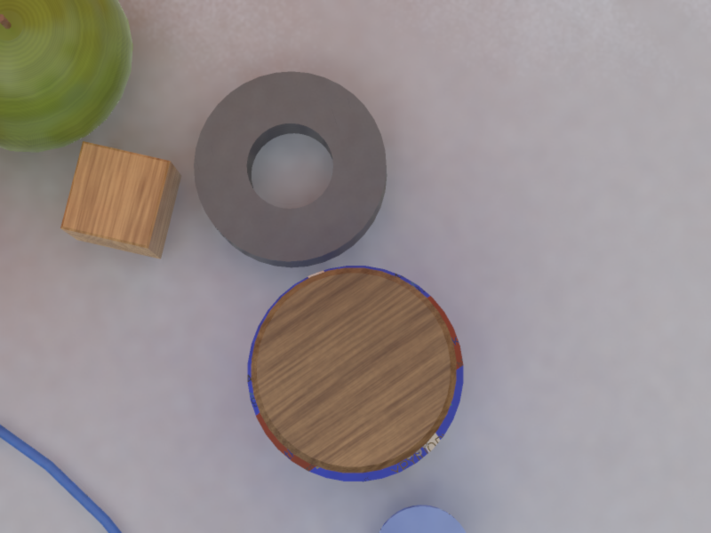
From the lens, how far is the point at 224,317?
0.626 metres

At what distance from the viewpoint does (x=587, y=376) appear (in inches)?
24.41

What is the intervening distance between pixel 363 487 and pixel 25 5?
21.3cm

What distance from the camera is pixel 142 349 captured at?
0.626 meters

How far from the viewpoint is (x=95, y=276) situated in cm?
63.0

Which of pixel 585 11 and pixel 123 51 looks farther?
pixel 585 11

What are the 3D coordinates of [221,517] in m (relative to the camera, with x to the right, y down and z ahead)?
(-0.050, 0.093, 0.618)

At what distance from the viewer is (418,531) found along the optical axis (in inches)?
23.34

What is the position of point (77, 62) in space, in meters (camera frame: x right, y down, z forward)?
(-0.097, -0.071, 0.577)

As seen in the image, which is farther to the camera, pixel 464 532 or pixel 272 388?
pixel 464 532

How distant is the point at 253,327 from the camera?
0.626m

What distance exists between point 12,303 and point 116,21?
0.383 feet

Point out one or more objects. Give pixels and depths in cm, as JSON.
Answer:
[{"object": "jar", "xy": [355, 373], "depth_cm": 52.0}]

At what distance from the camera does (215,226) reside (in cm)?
61.1

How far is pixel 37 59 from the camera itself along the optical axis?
57.2 centimetres

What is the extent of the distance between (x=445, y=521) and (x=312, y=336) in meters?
0.109

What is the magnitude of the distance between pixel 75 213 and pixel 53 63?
57mm
